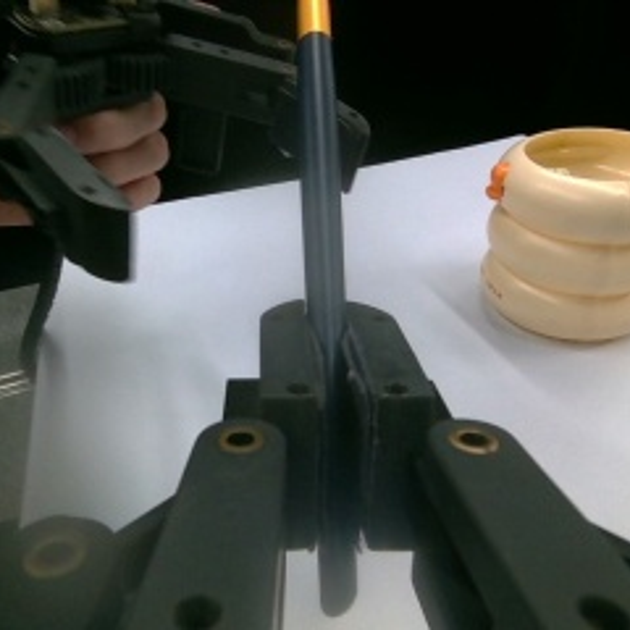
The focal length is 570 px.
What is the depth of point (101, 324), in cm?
39.1
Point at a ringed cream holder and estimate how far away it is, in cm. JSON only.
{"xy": [594, 190], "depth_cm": 27.8}
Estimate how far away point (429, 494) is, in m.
0.069
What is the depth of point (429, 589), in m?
0.073
